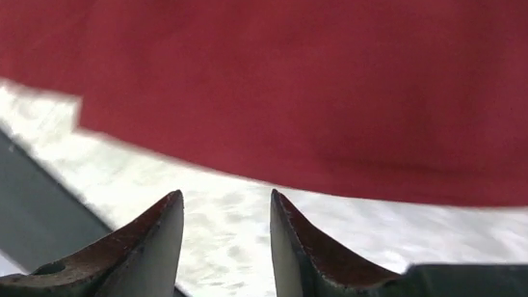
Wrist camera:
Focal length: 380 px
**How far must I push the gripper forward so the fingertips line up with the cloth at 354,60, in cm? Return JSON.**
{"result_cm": 9.0}

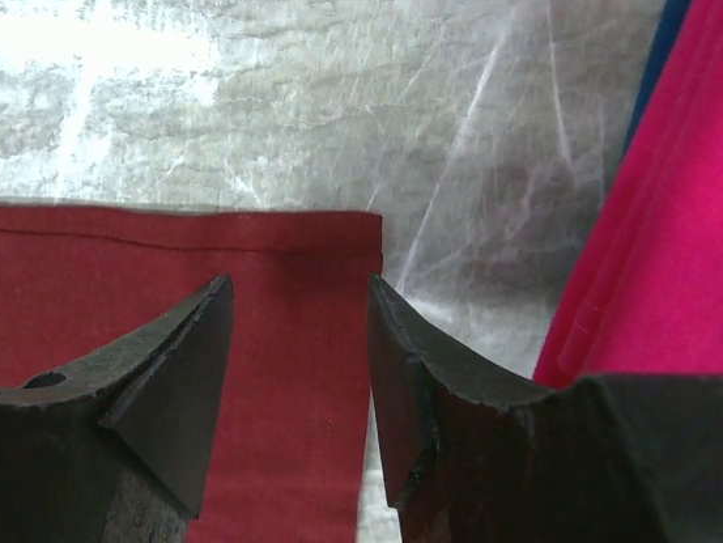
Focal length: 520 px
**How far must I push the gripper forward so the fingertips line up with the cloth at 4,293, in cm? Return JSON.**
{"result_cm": 1.5}

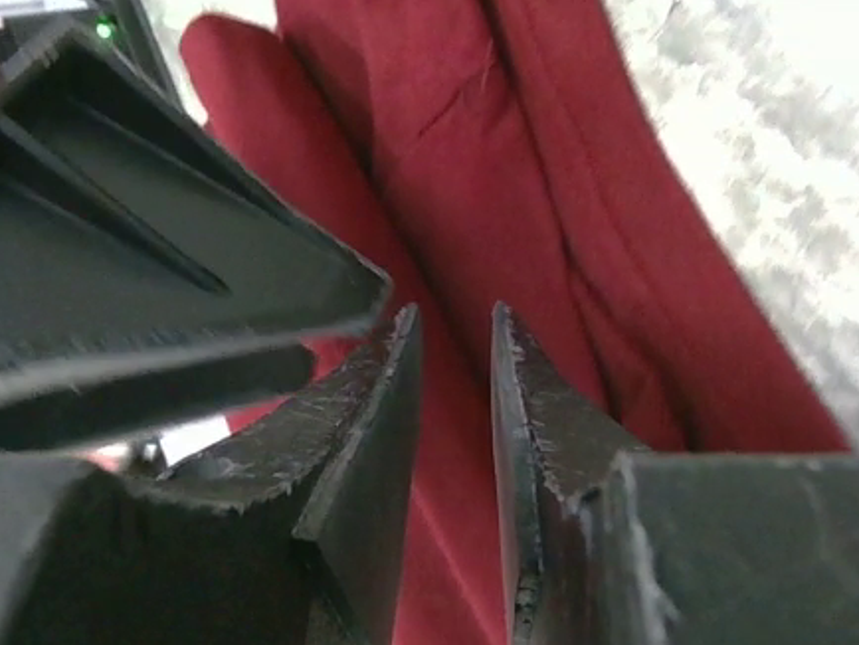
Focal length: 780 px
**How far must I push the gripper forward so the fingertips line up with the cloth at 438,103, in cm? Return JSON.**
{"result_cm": 5.9}

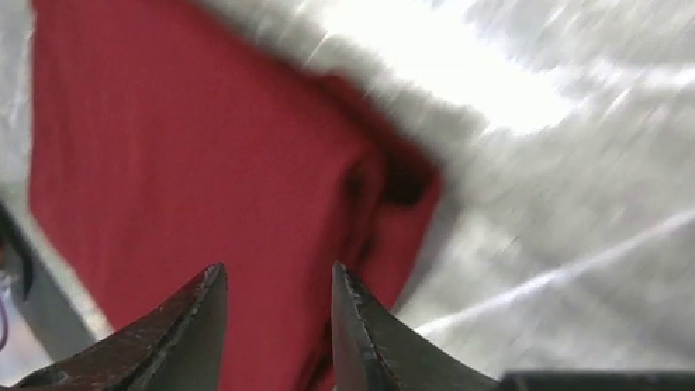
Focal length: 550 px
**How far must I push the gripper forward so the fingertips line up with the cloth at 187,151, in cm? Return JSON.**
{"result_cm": 8.7}

